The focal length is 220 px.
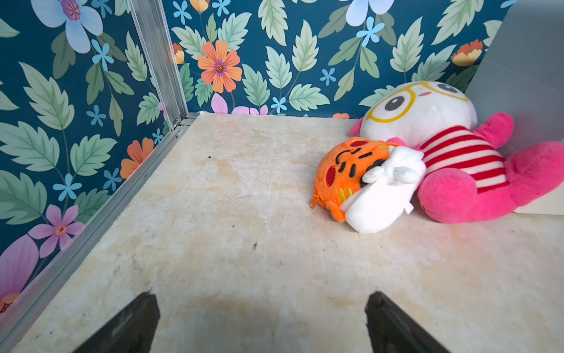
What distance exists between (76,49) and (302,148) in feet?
1.073

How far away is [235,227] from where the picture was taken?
0.782ft

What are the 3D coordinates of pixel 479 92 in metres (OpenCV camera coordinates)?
(0.258, -0.104, 0.311)

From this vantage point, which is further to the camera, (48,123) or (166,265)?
(48,123)

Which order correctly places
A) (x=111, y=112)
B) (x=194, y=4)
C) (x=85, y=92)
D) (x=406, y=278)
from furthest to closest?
(x=194, y=4) > (x=111, y=112) > (x=85, y=92) > (x=406, y=278)

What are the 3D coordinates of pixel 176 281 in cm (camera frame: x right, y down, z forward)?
(-9.7, 9.0, 19.4)

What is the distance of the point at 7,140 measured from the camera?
203 millimetres

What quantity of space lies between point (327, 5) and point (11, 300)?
1.770 feet

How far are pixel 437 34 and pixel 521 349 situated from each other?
1.268ft

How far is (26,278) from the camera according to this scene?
226 millimetres

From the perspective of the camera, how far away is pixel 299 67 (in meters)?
0.409

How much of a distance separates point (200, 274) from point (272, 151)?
8.00 inches

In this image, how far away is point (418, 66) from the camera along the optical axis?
0.393 meters

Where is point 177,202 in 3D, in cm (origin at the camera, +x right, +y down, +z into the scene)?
(-13.2, 3.1, 26.7)

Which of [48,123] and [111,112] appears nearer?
[48,123]

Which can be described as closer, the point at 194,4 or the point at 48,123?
the point at 48,123

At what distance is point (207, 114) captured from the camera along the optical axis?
0.465m

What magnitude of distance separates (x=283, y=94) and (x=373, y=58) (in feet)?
0.540

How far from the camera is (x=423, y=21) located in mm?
358

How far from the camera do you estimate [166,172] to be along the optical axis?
31.9 cm

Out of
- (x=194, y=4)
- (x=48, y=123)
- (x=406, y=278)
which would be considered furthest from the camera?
(x=194, y=4)

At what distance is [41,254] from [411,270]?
1.319 feet

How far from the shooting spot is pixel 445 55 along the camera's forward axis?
38.2cm
